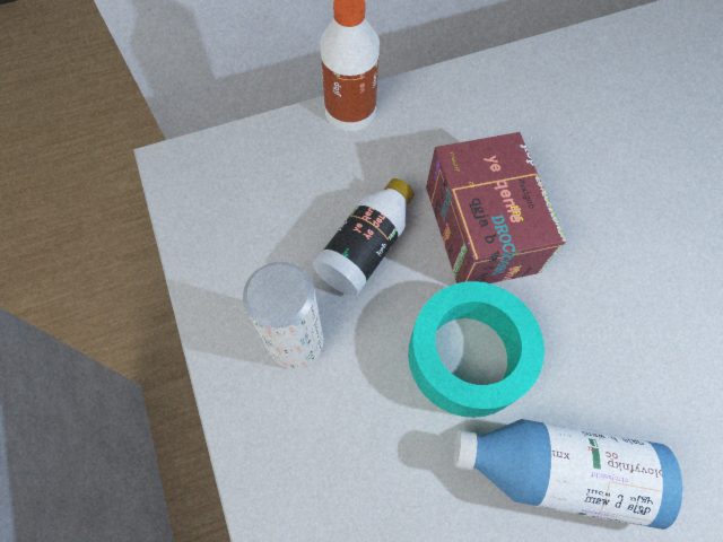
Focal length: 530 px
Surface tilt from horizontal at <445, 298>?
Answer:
roughly 0°
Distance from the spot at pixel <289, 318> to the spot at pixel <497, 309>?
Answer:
roughly 8.0 inches
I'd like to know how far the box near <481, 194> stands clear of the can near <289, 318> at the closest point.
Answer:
roughly 5.7 inches
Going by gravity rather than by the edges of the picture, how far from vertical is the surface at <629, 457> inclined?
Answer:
roughly 67°
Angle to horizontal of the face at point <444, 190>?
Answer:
roughly 88°
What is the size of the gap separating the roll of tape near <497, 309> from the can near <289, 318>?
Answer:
roughly 3.2 inches
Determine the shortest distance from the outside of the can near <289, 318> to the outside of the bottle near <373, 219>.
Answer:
roughly 1.6 inches
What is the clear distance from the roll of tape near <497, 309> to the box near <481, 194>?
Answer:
roughly 0.4 inches
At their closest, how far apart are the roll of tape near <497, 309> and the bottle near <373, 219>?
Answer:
roughly 2.4 inches
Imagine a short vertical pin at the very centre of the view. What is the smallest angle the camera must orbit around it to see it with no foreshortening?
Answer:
roughly 66°
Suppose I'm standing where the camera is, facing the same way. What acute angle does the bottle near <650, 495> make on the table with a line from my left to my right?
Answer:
roughly 10°
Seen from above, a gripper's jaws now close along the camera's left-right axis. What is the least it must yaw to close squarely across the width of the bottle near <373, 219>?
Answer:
roughly 32°
